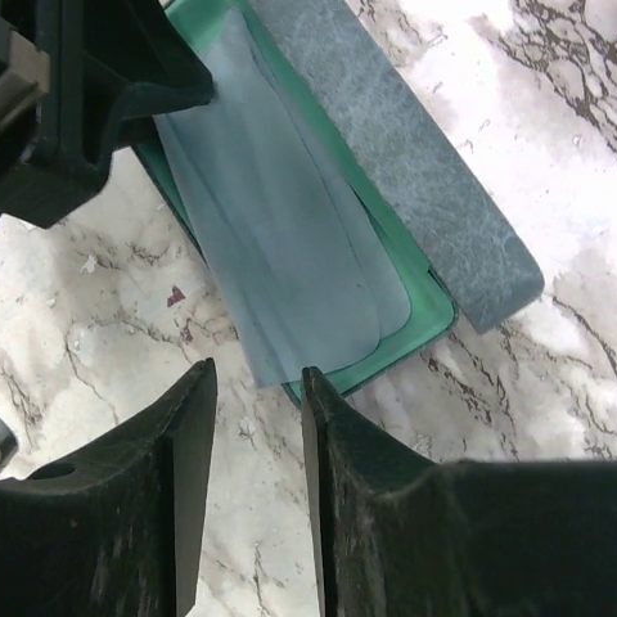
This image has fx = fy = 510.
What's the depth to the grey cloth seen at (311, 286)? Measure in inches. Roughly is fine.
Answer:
Maybe 8 inches.
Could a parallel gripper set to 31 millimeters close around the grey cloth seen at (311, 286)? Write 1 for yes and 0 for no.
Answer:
0
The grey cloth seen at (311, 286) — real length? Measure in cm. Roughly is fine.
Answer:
close to 14 centimeters
